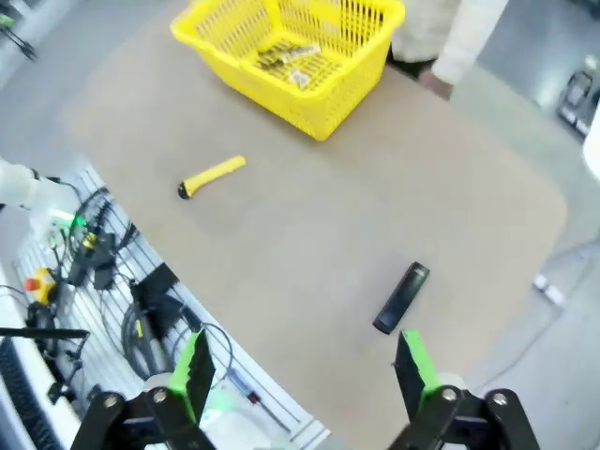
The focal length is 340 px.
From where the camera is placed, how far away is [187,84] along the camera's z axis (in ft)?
2.363

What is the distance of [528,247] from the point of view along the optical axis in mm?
504

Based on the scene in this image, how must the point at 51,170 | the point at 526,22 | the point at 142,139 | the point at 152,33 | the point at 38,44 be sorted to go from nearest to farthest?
the point at 142,139, the point at 152,33, the point at 526,22, the point at 51,170, the point at 38,44

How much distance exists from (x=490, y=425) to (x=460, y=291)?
0.471 meters

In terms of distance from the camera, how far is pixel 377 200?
572mm

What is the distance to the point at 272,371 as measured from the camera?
52.9 centimetres

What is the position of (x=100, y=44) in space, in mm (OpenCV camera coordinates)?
(-1719, -1620, 2258)

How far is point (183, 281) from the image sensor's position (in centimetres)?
59.8

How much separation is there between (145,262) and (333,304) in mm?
501

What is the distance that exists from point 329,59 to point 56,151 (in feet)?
7.545

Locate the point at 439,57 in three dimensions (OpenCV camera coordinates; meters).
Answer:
(0.301, -0.380, 0.630)

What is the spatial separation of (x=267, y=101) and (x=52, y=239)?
2.381 feet

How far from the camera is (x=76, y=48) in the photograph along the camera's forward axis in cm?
235.4

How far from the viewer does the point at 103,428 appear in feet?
0.266

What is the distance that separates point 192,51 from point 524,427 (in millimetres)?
917

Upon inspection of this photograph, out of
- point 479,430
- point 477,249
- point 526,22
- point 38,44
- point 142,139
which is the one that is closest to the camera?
point 479,430

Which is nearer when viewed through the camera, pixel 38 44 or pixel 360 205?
pixel 360 205

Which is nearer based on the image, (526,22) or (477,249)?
(477,249)

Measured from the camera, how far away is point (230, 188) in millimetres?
628

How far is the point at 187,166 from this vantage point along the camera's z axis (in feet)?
2.166

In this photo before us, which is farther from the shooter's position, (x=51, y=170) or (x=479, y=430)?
(x=51, y=170)

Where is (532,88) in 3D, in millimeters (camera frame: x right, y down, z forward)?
(1339, -833, 1523)

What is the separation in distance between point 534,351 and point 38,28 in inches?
205.07
